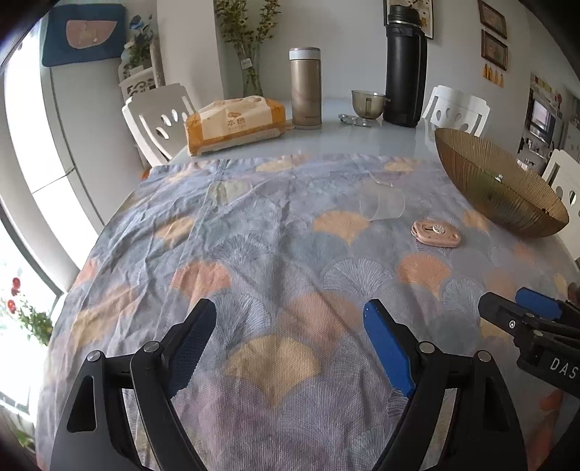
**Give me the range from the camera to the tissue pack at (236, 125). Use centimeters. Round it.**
About 36 centimeters.

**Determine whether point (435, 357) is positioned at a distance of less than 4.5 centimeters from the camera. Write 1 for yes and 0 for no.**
0

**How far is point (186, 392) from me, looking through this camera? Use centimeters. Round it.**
About 10 centimeters.

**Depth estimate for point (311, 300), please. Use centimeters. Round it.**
About 15 centimeters.

